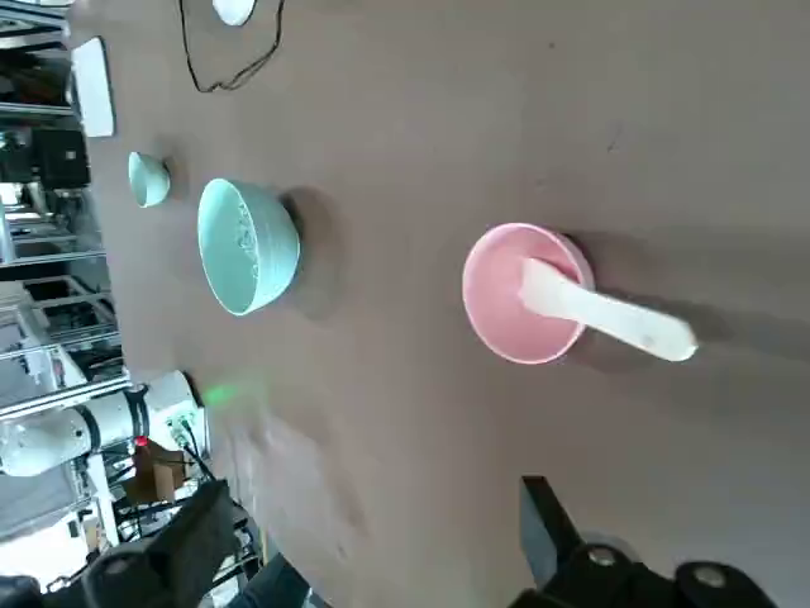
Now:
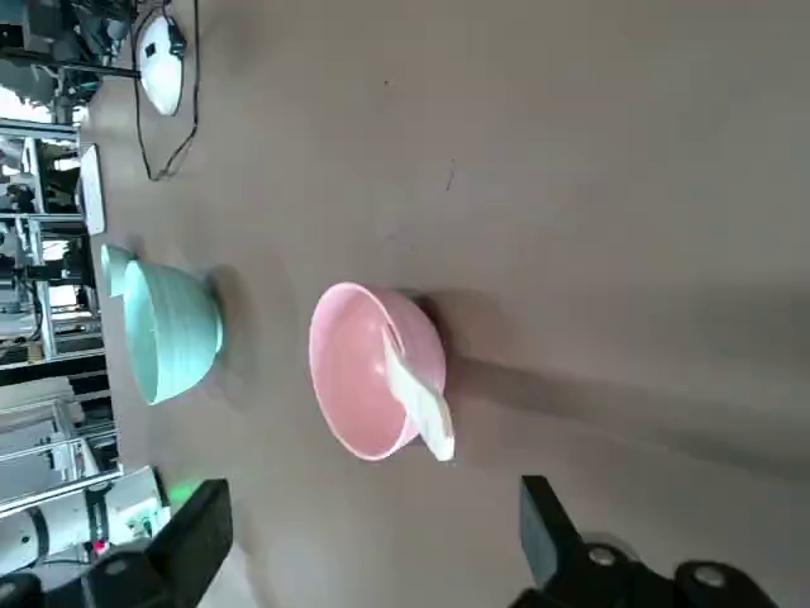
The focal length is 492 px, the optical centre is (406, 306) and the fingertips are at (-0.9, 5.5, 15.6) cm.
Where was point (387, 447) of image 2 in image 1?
[548, 354]
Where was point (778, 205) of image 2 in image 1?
out of view
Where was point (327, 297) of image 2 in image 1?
[495, 231]
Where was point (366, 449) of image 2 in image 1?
[522, 355]
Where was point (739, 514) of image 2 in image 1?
out of view
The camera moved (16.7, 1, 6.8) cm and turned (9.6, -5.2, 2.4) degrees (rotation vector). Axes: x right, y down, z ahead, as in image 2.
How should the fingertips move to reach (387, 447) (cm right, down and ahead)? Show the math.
Same point in image 1: (548, 354)
Lens distortion: small
Without the rotation = (548, 354) rotated by (-9.6, 5.2, -2.4) degrees = (607, 435)
Parallax in x = 607 − 387 = 220 px
Pixels from centre = 607 − 406 = 201 px
Depth = (focal length × move right − pixels from centre × move ahead) / parallax = (492 × 16.7 − 201 × 6.8) / 220 = (8216.4 − 1366.8) / 220 = 6849.6 / 220 = 31.1 cm
Right of the camera = (x − centre x) × depth / focal length = (387 − 406) × 31.1 / 492 = -1.2 cm
Down from the camera = (y − centre y) × depth / focal length = (447 − 306) × 31.1 / 492 = 8.9 cm
Offset = (right, down, depth) − fingertips = (-1.2, 8.9, 31.1) − (-0.9, 5.5, 15.6) = (-0.3, 3.4, 15.5) cm
Between the fingers? no
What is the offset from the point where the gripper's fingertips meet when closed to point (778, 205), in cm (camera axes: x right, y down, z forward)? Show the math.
Same point in image 1: out of view, so can't triangulate
Estimated depth ≈ 18.6 cm
Right of the camera = (x − centre x) × depth / focal length = (778 − 406) × 18.6 / 492 = 14.1 cm
Down from the camera = (y − centre y) × depth / focal length = (205 − 306) × 18.6 / 492 = -3.8 cm
Offset = (right, down, depth) − fingertips = (14.1, -3.8, 18.6) − (-0.9, 5.5, 15.6) = (15.0, -9.3, 3.0) cm
Between the fingers? no
